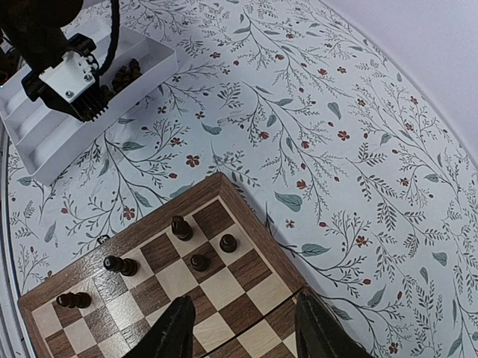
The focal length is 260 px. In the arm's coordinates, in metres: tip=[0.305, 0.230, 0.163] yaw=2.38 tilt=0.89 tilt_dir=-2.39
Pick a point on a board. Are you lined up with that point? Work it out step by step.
Board: at (244, 283)
Going straight down, the gripper lands at: (235, 298)
Gap right in the picture: about 0.010 m
Gap up in the picture: about 0.013 m
Picture right, in the arm's axes = (cos(yaw), sin(yaw)) = (cos(2.38), sin(2.38)) = (-0.724, 0.690)
Picture up, in the arm's axes = (-sin(yaw), cos(yaw)) = (-0.690, -0.724)
Move = gap right * picture right + gap up * picture up = 0.010 * (-0.724, 0.690) + 0.013 * (-0.690, -0.724) = (-0.016, -0.003) m
Target = tip + move = (0.305, 0.230) + (-0.016, -0.003) = (0.289, 0.227) m
Length of the move = sqrt((-0.016)^2 + (-0.003)^2) = 0.016 m
Lined up (within 0.02 m)? 0.016 < 0.02, so yes
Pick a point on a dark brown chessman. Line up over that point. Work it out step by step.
Dark brown chessman: at (181, 229)
Going straight down, the gripper lands at: (235, 298)
Gap right in the picture: about -0.046 m
Gap up in the picture: about 0.060 m
Picture right, in the arm's axes = (cos(yaw), sin(yaw)) = (cos(2.38), sin(2.38)) = (-0.724, 0.690)
Picture up, in the arm's axes = (-sin(yaw), cos(yaw)) = (-0.690, -0.724)
Move = gap right * picture right + gap up * picture up = -0.046 * (-0.724, 0.690) + 0.060 * (-0.690, -0.724) = (-0.008, -0.075) m
Target = tip + move = (0.305, 0.230) + (-0.008, -0.075) = (0.297, 0.155) m
Length of the move = sqrt((-0.008)^2 + (-0.075)^2) = 0.075 m
Lined up already (within 0.02 m)? 0.075 >= 0.02, so no
